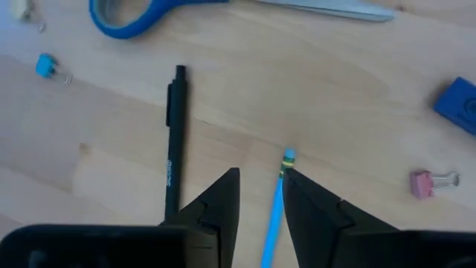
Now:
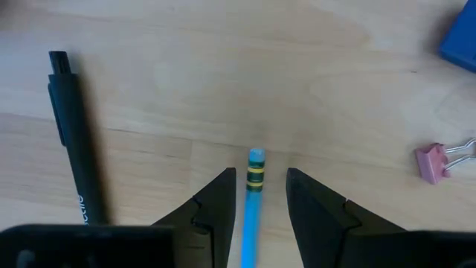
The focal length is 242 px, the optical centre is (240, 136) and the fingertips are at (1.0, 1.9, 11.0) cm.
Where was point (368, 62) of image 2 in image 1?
[384, 107]
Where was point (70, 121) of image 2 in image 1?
[178, 111]
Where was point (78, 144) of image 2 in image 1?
[177, 127]
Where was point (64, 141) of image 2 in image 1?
[169, 123]
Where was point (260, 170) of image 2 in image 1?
[291, 164]
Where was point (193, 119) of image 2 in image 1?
[255, 122]
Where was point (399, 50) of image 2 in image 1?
[407, 102]
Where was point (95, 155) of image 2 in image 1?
[184, 136]
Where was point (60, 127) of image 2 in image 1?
[169, 114]
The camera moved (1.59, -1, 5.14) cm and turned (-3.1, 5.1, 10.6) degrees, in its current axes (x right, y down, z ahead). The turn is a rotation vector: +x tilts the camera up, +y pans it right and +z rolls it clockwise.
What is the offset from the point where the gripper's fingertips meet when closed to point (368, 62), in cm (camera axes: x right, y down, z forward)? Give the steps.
Match in image 1: (384, 107)
Lens distortion: small
Corrected for the turn = (384, 107) rotated by (3.1, -5.1, -10.6) degrees = (349, 72)
Disparity in x = 349 - 368 = -19 px
Pixels from centre = 349 - 240 = 109 px
Depth = (focal length * move right - pixels from centre * move ahead) / disparity = (242 * 1.59 - 109 * 5.14) / (-19) = (384.78 - 560.26) / (-19) = -175.48 / (-19) = 9.2 cm
Right of the camera = (x - centre x) * depth / focal length = (368 - 240) * 9.2 / 242 = 4.9 cm
Down from the camera = (y - centre y) * depth / focal length = (62 - 136) * 9.2 / 242 = -2.8 cm
Offset = (right, down, depth) - fingertips = (4.9, -2.8, 9.2) - (1.0, 1.9, 11.0) = (3.9, -4.7, -1.8) cm
Would the fingertips close on that exact spot? no
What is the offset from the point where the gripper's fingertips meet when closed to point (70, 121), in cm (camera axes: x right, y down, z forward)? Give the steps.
Match in image 1: (178, 111)
Lens distortion: small
Corrected for the turn = (178, 111) rotated by (3.1, -5.1, -10.6) degrees = (149, 111)
Disparity in x = 149 - 70 = 79 px
Pixels from centre = 149 - 240 = -91 px
Depth = (focal length * move right - pixels from centre * move ahead) / disparity = (242 * 1.59 - (-91) * 5.14) / 79 = (384.78 - (-467.74)) / 79 = 852.52 / 79 = 10.8 cm
Right of the camera = (x - centre x) * depth / focal length = (70 - 240) * 10.8 / 242 = -7.6 cm
Down from the camera = (y - centre y) * depth / focal length = (121 - 136) * 10.8 / 242 = -0.7 cm
Offset = (right, down, depth) - fingertips = (-7.6, -0.7, 10.8) - (1.0, 1.9, 11.0) = (-8.6, -2.6, -0.2) cm
Would the fingertips close on that exact spot? no
